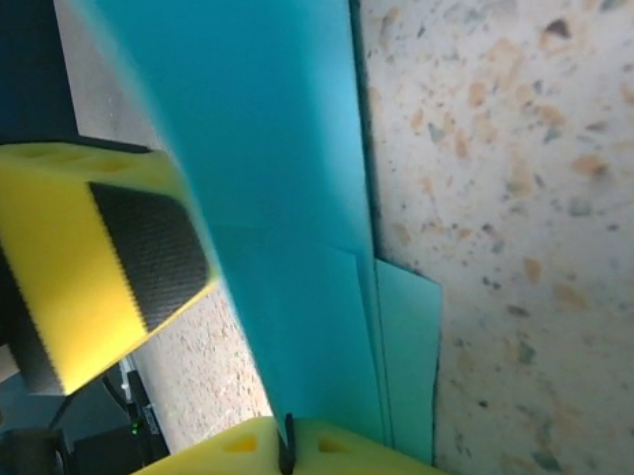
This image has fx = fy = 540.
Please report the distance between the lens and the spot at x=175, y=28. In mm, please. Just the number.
80
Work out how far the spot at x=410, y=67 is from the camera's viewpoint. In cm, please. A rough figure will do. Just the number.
6
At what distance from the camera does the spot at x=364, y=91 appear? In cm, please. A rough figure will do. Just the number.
7
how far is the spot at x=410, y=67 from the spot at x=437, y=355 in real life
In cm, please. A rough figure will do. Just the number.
4
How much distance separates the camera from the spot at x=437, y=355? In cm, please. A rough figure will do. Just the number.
7
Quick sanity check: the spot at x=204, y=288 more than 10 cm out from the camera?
no
